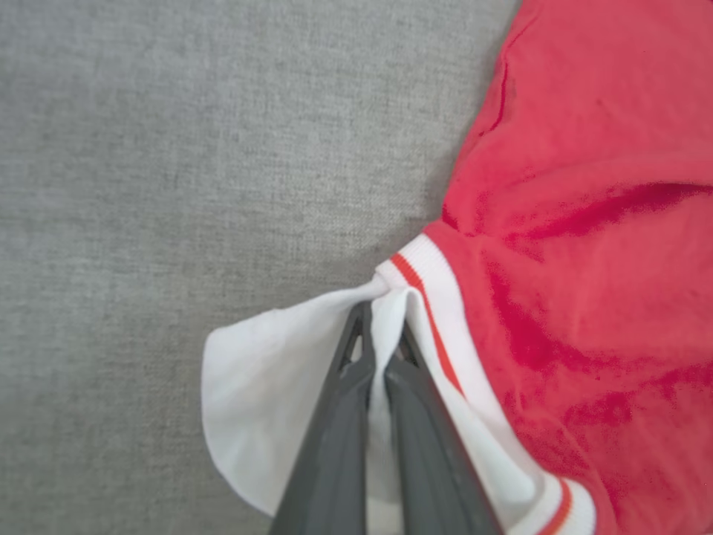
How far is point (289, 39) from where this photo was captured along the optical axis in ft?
0.397

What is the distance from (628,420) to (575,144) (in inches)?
3.85

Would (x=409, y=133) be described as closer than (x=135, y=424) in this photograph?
No

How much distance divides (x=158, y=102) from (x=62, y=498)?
0.364 ft

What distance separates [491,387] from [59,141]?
0.143 metres

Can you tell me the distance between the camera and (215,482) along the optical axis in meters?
0.100

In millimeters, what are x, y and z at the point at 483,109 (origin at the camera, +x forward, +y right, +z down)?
(127, 46, -58)

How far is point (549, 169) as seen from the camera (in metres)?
0.121

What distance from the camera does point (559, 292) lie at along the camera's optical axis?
11.0 cm

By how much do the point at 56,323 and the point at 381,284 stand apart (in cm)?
8.5

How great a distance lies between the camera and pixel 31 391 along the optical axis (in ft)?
0.307

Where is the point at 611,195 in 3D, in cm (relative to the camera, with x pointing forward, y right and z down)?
(12.1, 9.1, -2.6)

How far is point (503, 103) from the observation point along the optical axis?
124 mm

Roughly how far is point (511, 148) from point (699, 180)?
3.36 inches

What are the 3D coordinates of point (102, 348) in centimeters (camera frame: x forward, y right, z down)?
(9.8, -6.6, 2.1)

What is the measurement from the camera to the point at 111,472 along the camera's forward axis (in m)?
0.096

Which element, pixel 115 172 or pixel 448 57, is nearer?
pixel 115 172

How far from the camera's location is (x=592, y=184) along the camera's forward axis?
0.385 feet

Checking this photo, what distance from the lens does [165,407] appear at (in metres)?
0.099

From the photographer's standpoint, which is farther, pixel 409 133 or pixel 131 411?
pixel 409 133

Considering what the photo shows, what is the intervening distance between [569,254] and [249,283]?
0.337ft
